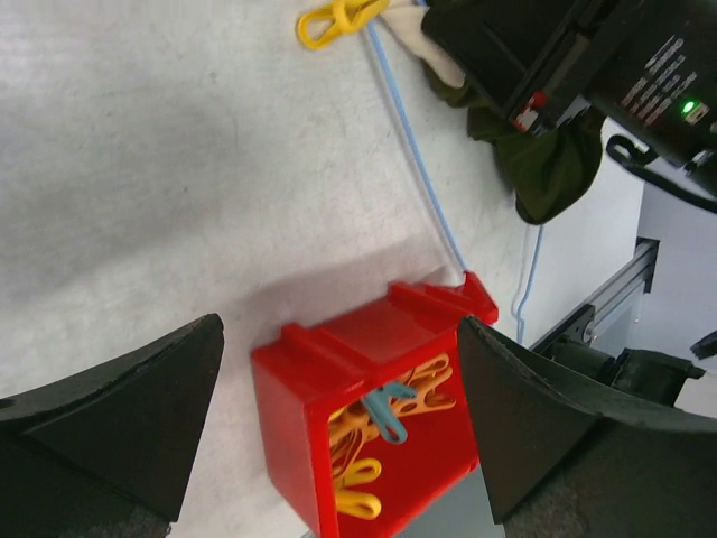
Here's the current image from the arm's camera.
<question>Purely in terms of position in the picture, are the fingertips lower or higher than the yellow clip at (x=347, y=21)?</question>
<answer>lower</answer>
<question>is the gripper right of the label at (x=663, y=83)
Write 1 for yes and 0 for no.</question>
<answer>0</answer>
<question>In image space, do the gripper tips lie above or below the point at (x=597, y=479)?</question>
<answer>above</answer>
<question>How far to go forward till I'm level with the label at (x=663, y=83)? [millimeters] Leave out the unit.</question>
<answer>93</answer>
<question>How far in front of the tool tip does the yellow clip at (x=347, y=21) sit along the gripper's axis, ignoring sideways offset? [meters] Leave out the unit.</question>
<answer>0.158</answer>
